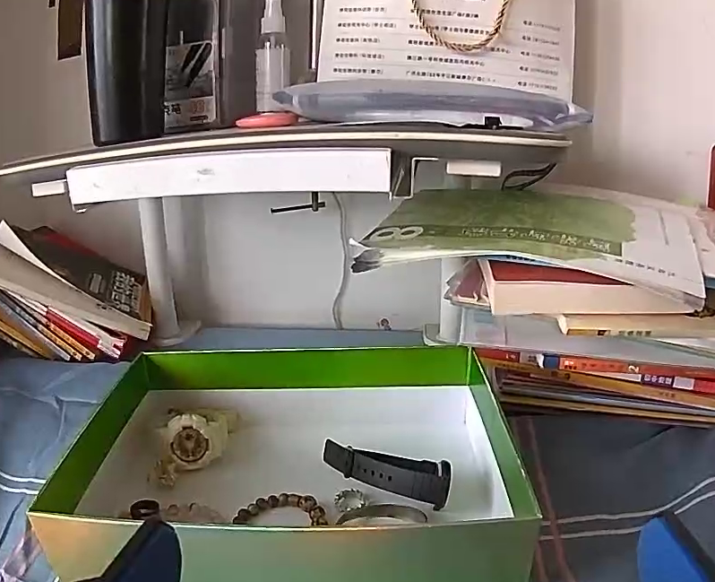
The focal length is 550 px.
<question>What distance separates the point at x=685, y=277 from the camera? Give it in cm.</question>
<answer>33.1cm</answer>
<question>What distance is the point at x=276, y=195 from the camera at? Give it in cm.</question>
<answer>66.0cm</answer>
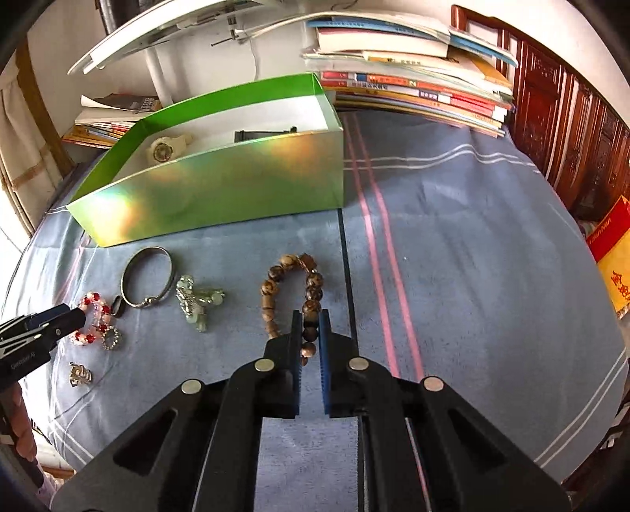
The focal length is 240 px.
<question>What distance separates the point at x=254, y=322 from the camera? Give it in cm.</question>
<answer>15.0cm</answer>
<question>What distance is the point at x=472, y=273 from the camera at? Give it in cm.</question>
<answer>15.3cm</answer>
